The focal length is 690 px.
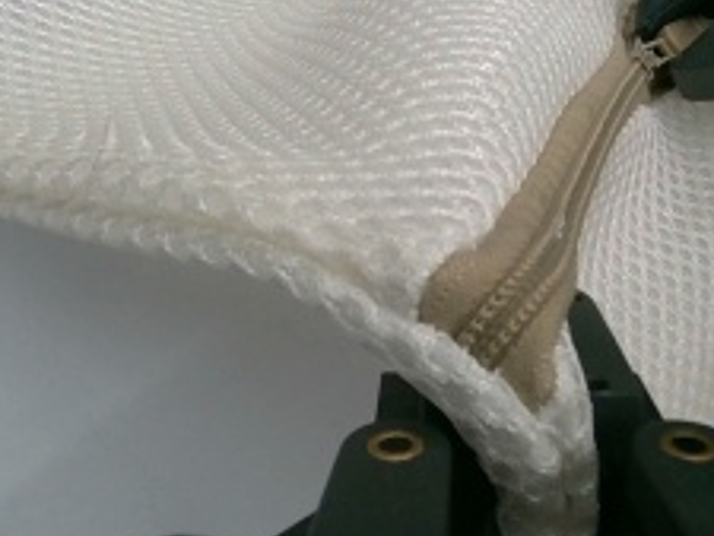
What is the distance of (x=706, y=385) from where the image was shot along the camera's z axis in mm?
131

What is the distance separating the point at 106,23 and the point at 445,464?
124 mm

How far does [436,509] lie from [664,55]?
0.433 ft

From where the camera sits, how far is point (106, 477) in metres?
0.112

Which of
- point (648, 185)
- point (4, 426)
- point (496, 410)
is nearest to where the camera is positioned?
point (496, 410)

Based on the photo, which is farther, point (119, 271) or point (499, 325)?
point (119, 271)

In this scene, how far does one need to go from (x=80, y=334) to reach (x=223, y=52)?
6.5 cm

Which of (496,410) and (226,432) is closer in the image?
(496,410)

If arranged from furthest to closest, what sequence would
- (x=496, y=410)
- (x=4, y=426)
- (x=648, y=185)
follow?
(x=648, y=185) → (x=4, y=426) → (x=496, y=410)

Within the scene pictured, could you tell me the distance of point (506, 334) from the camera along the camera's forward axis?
78 millimetres

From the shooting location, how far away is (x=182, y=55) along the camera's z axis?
149 millimetres

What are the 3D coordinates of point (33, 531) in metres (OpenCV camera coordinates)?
(-0.048, 0.039, 0.106)

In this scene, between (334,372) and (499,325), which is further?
(334,372)

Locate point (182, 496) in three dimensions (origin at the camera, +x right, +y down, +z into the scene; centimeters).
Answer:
(-2.8, 3.7, 11.3)

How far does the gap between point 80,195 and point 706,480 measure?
7.8cm

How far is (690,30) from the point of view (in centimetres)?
15.1

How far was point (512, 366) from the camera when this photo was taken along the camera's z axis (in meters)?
0.077

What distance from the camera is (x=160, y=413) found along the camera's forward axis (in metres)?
0.120

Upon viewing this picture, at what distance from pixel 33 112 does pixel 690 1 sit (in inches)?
5.32

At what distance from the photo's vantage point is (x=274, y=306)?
0.432 feet

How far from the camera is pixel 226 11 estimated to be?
0.167m

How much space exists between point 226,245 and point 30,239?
0.067m

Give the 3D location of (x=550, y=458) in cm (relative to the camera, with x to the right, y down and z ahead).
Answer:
(2.1, 2.1, 7.2)
